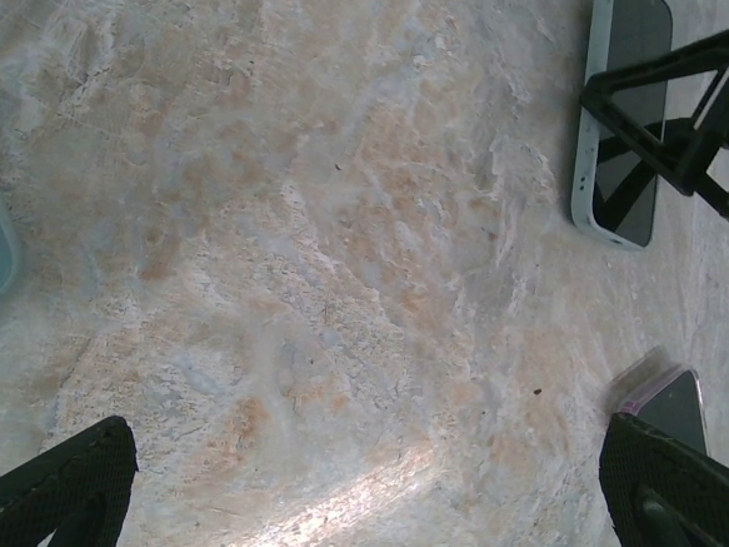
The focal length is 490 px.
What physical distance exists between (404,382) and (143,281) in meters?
0.106

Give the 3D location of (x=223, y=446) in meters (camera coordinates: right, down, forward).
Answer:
(-0.047, 0.057, 0.161)

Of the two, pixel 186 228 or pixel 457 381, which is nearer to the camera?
pixel 186 228

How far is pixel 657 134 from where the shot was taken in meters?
0.284

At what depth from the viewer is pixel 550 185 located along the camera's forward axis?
0.822 feet

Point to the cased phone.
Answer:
(623,110)

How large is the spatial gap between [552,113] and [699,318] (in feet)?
0.607

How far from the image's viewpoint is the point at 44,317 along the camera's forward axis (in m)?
0.136

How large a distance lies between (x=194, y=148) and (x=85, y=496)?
11.1 cm

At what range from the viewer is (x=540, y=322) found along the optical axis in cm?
24.4

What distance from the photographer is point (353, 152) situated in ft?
0.624

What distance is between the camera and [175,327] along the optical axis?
15.4cm

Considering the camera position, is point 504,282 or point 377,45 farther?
point 504,282

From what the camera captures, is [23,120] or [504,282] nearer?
[23,120]

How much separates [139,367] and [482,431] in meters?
0.148

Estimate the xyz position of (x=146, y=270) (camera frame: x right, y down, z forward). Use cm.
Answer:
(-6.7, -0.1, 15.0)

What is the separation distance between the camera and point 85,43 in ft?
0.470

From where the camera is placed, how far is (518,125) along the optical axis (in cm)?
23.9
